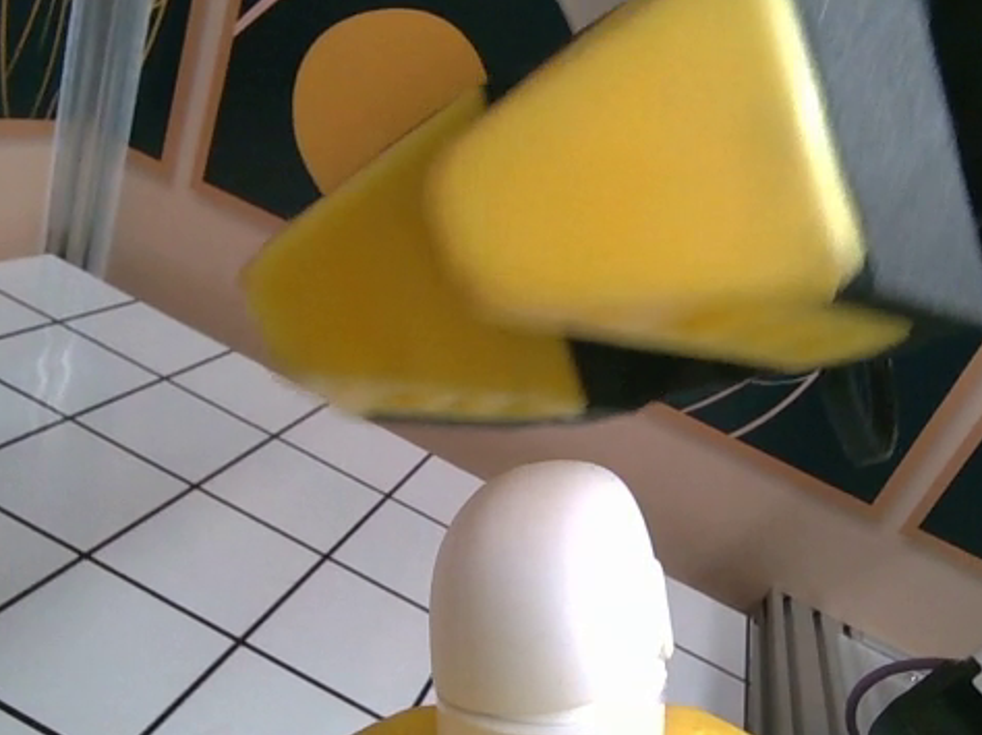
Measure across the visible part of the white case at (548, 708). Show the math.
Actual size ≈ 2.0 cm
Opposite edges: (438, 708), (663, 708)
Size in pixels = 663 - 438 = 225 px
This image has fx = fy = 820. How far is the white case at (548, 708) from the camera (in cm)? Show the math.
Depth = focal length · actual size / size in pixels = 820 · 2.0 / 225 = 7.3 cm
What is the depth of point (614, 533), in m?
0.07
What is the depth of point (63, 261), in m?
0.73
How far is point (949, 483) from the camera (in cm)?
67.3
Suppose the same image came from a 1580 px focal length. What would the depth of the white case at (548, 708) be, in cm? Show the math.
Depth = focal length · actual size / size in pixels = 1580 · 2.0 / 225 = 14.0 cm
